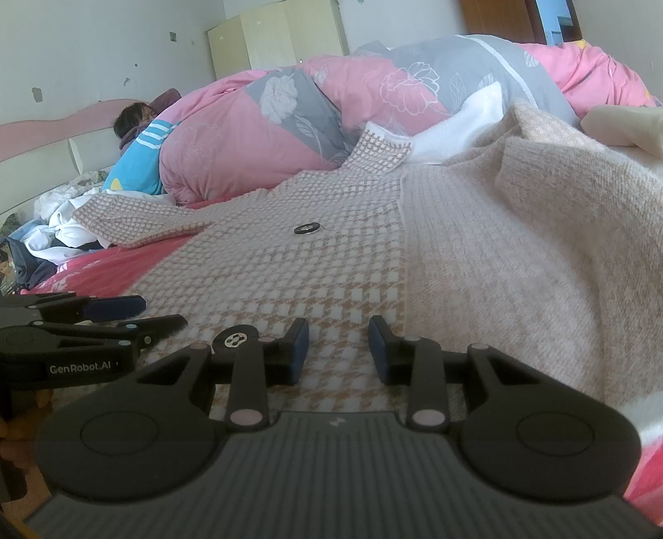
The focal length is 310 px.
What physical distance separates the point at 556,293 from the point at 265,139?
578mm

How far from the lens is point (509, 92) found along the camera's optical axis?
417mm

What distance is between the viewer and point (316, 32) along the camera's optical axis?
80.37 inches

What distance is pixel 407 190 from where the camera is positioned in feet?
1.12

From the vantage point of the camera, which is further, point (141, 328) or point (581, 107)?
point (581, 107)

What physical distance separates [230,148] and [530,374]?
640 mm

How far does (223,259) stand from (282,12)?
272.3cm

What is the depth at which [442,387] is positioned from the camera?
2.77 inches

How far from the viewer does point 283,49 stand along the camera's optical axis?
2099 millimetres

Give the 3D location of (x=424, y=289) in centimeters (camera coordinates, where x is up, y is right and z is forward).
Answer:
(-1.5, 4.5, 15.7)

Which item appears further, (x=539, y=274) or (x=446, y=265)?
(x=446, y=265)

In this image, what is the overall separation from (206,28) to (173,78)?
84.1cm

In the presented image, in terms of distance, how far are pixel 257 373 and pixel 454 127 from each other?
518 mm

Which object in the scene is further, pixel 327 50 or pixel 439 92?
pixel 327 50

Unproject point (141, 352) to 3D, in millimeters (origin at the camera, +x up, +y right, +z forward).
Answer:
(-53, -115, 149)

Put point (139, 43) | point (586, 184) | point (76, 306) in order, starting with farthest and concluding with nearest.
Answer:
point (139, 43), point (76, 306), point (586, 184)

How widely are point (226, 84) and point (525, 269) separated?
794 mm

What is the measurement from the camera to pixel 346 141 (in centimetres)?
60.0

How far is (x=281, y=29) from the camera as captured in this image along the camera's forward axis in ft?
6.64

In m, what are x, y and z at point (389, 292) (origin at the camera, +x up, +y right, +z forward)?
(-0.016, 0.026, 0.159)

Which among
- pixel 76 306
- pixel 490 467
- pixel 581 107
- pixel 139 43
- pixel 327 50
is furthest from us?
pixel 327 50

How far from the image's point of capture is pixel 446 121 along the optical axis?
471 millimetres

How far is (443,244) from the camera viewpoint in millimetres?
200
